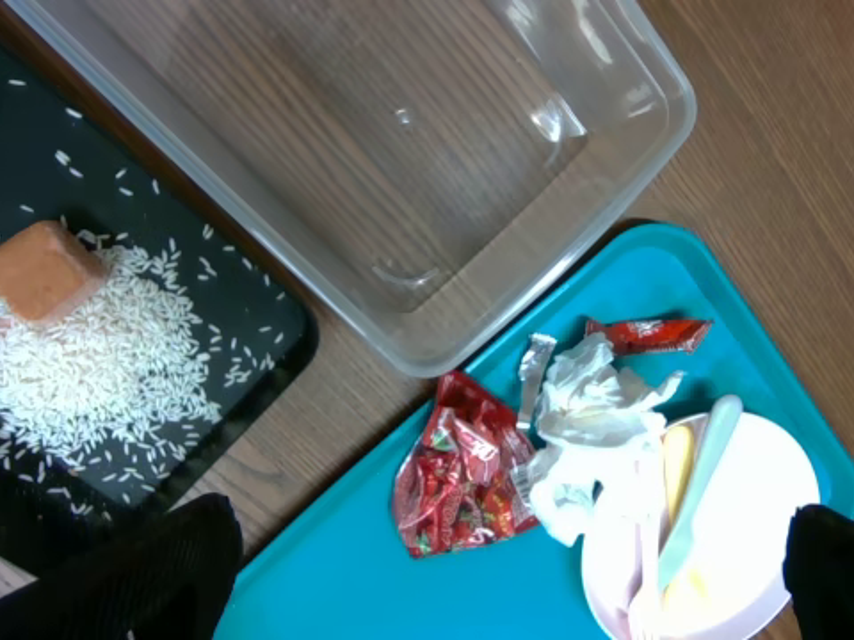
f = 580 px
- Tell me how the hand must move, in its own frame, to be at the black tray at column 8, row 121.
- left 0.243 meters, then up 0.038 meters, then forward 0.218 meters
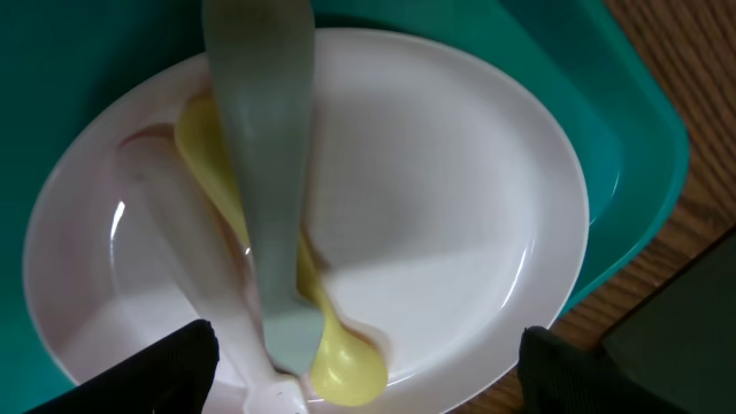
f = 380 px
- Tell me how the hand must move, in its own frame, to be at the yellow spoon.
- left 0.008 meters, then down 0.067 meters, then forward 0.045 meters
